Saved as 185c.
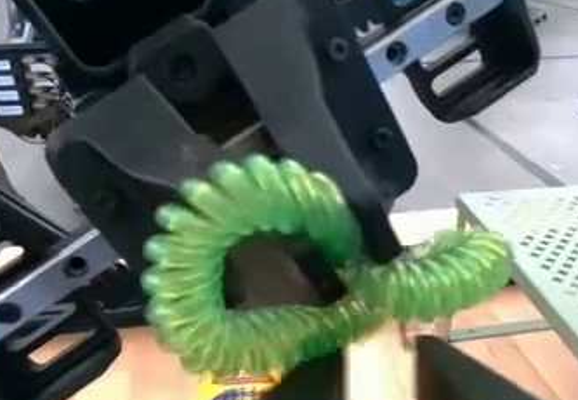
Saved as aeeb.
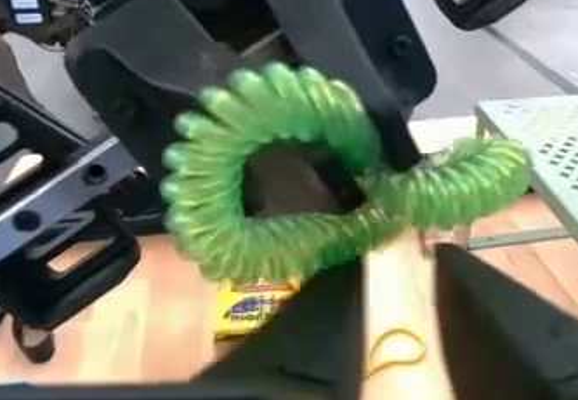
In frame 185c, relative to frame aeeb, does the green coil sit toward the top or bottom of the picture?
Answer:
Bottom
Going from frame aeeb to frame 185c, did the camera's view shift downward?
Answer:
No
